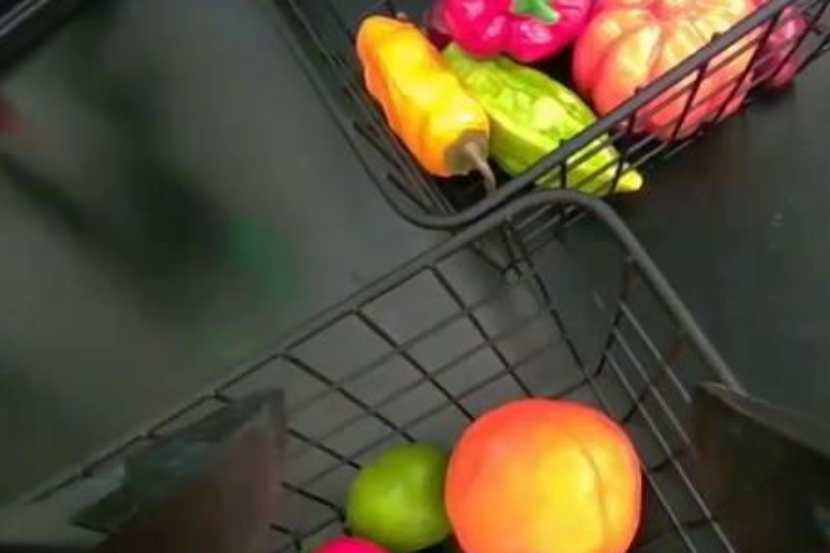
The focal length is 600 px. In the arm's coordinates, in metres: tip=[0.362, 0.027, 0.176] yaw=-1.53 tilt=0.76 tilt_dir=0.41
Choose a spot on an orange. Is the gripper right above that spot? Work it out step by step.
Orange: pixel (545, 464)
Spot straight below the gripper: (577, 463)
Error right in the picture ≈ -0.011 m
Error up in the picture ≈ 0.000 m
Picture right, in the arm's axes = (cos(yaw), sin(yaw)) = (cos(-1.53), sin(-1.53)) = (0.041, -0.999)
Picture up, in the arm's axes = (-sin(yaw), cos(yaw)) = (0.999, 0.041)
Move = error right × picture right + error up × picture up = -0.011 × (0.041, -0.999) + 0.000 × (0.999, 0.041) = (0.000, 0.011) m
Target = tip + move = (0.362, 0.027) + (0.000, 0.011) = (0.362, 0.038) m
Length of the move = √(0.000² + 0.011²) = 0.011 m
Lined up (within 0.02 m)? 0.011 < 0.02, so yes
